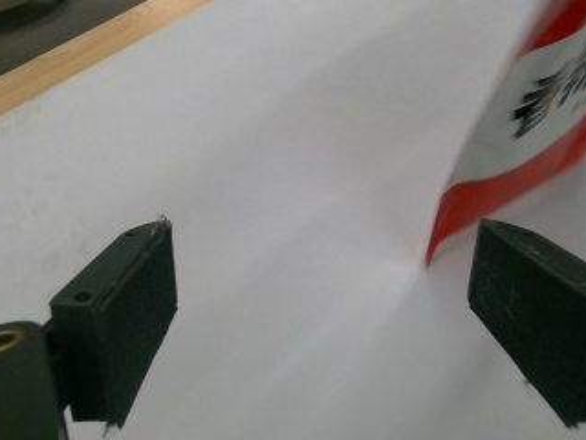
Distance of the spot at pixel x=484, y=274 from camera < 0.05 metres? no
what's the real distance the spot at pixel x=231, y=136 to the spot at pixel x=484, y=274 approximately 0.217 metres
How much more distant than the spot at pixel x=434, y=312 is the spot at pixel x=160, y=151? approximately 0.068 metres
How far from the spot at pixel x=513, y=109 is the spot at pixel x=21, y=248? approximately 0.274 metres
